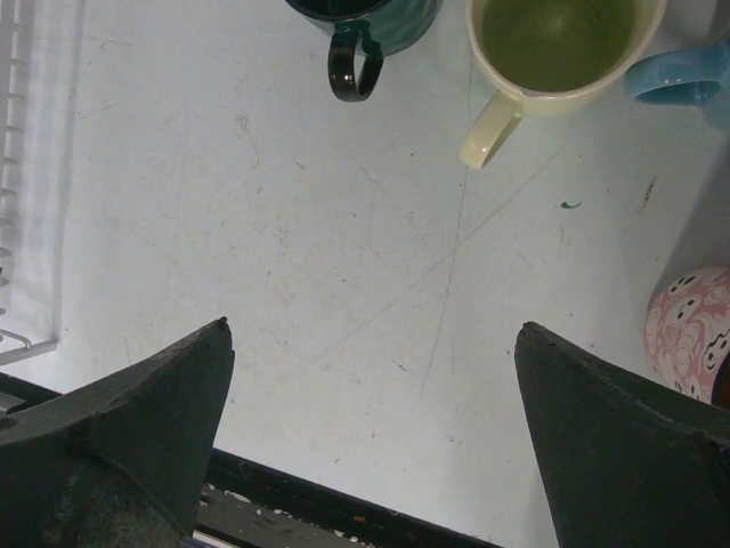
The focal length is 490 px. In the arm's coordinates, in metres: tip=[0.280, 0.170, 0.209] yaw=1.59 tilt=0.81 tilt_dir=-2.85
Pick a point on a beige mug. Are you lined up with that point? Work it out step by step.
Beige mug: at (557, 48)
Going straight down, the gripper lands at: (453, 265)
Gap right in the picture: about 0.063 m
Gap up in the picture: about 0.137 m
Picture right, in the arm's axes = (cos(yaw), sin(yaw)) = (cos(1.59), sin(1.59)) = (-0.019, 1.000)
Picture up, in the arm's axes = (-sin(yaw), cos(yaw)) = (-1.000, -0.019)
Move = gap right * picture right + gap up * picture up = 0.063 * (-0.019, 1.000) + 0.137 * (-1.000, -0.019) = (-0.138, 0.060) m
New position = tip + move = (0.280, 0.170) + (-0.138, 0.060) = (0.142, 0.230) m
Distance to move = sqrt((-0.138)^2 + 0.060^2) = 0.150 m
Lined up (within 0.02 m)? 0.150 >= 0.02, so no
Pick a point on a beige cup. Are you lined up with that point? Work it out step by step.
Beige cup: at (517, 102)
Going straight down, the gripper lands at: (453, 265)
Gap right in the picture: about 0.040 m
Gap up in the picture: about 0.090 m
Picture right, in the arm's axes = (cos(yaw), sin(yaw)) = (cos(1.59), sin(1.59)) = (-0.019, 1.000)
Picture up, in the arm's axes = (-sin(yaw), cos(yaw)) = (-1.000, -0.019)
Move = gap right * picture right + gap up * picture up = 0.040 * (-0.019, 1.000) + 0.090 * (-1.000, -0.019) = (-0.091, 0.038) m
New position = tip + move = (0.280, 0.170) + (-0.091, 0.038) = (0.189, 0.208) m
Distance to move = sqrt((-0.091)^2 + 0.038^2) = 0.099 m
Lined up (within 0.02 m)? 0.099 >= 0.02, so no
